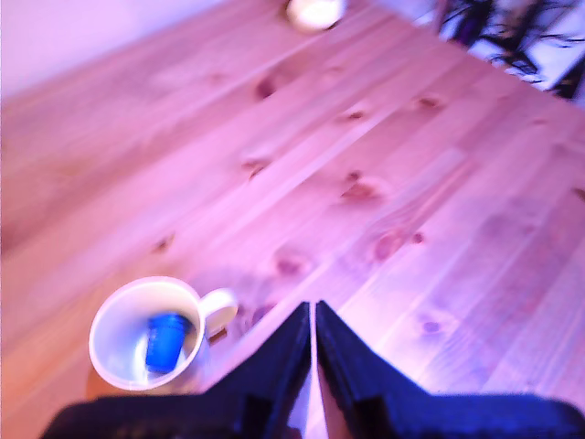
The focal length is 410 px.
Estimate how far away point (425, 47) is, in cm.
65.4
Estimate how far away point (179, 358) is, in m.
0.37
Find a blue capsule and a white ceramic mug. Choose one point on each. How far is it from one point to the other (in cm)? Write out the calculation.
Blue capsule: pixel (166, 341), depth ≈ 34.6 cm
White ceramic mug: pixel (114, 315), depth ≈ 32.5 cm
Offset in the image plane ≈ 4.3 cm
Depth offset = 34.6 - 32.5 = 2.1 cm
Straight-line distance = √(offset in the image plane² + depth offset²) = √(4.3² + 2.1²) = 4.8 cm
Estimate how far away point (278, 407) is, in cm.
7.0
